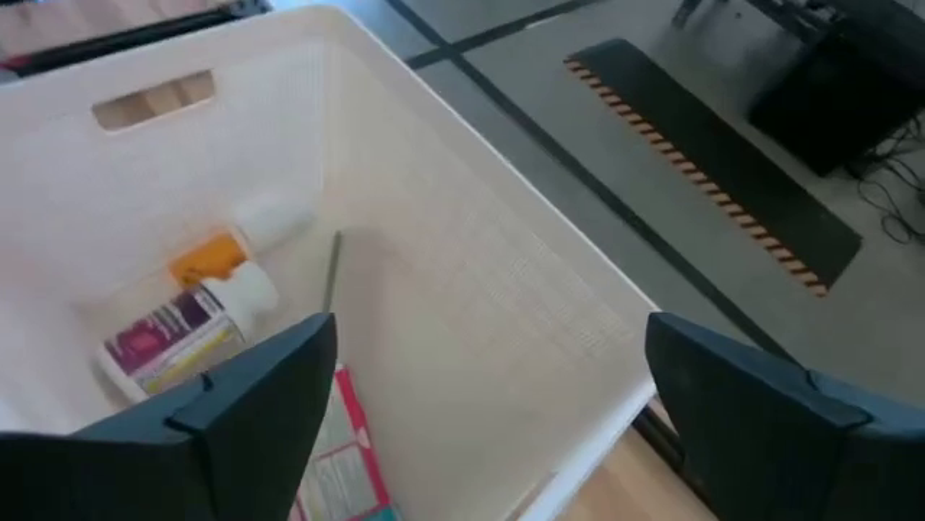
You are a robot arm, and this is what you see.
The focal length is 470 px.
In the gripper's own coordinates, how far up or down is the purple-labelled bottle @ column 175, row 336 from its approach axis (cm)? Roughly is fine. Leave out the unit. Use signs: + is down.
13
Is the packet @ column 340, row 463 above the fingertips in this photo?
No.
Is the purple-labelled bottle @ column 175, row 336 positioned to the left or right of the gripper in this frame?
left
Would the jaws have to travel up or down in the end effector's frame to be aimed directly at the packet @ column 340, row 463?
down
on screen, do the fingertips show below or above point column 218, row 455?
Above.
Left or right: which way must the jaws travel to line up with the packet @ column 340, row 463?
left
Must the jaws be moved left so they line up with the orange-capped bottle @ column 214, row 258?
Yes.
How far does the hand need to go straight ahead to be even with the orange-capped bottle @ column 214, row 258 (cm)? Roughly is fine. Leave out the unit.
31
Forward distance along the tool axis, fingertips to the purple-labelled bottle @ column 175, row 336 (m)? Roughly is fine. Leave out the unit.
0.22
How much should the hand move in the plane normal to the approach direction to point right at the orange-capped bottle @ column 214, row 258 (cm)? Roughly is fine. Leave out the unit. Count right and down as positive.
-24, 10
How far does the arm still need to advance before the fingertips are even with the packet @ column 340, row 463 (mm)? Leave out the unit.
197
